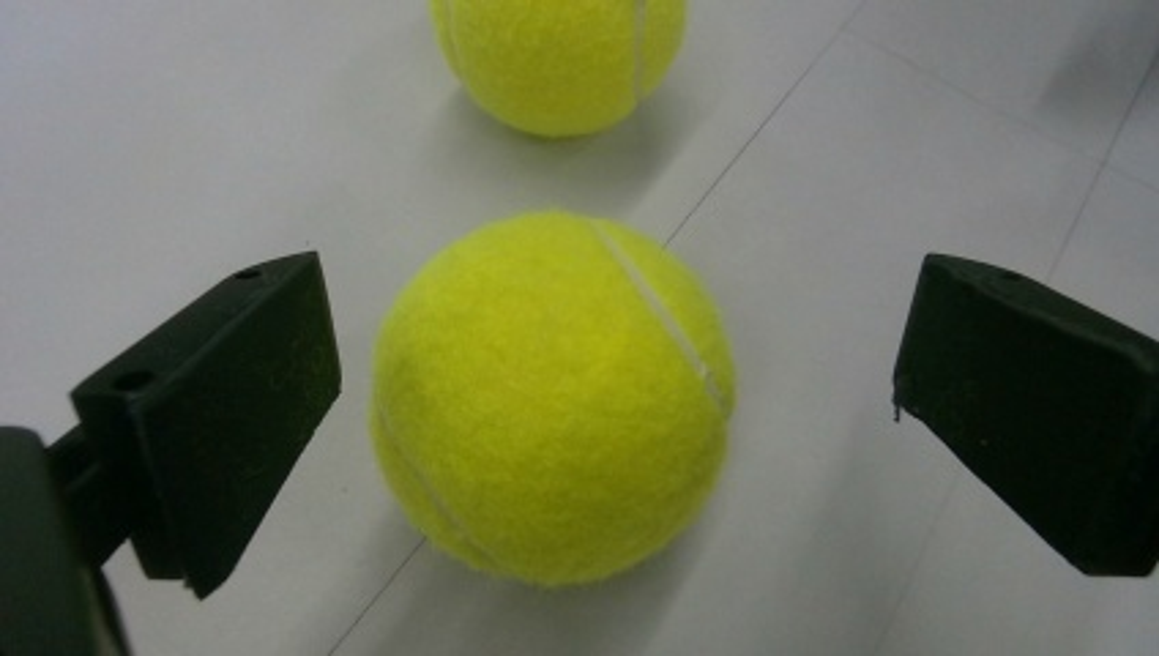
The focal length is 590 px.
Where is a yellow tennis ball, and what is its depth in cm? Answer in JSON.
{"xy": [553, 397], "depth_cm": 8.0}
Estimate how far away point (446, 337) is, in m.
0.084
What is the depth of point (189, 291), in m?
0.148
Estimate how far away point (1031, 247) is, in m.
0.170
